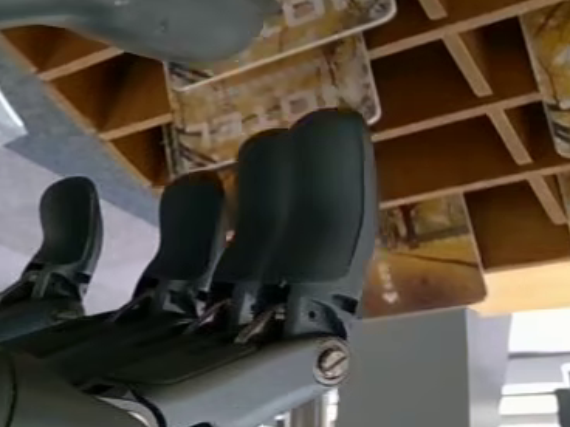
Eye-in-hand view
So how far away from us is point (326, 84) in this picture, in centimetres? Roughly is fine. 21 centimetres
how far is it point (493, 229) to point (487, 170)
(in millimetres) 35 millimetres
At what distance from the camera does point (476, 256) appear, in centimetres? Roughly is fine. 25 centimetres
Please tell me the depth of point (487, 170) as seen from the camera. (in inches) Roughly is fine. 9 inches
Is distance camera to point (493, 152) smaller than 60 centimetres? Yes
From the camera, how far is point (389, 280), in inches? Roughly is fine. 10 inches
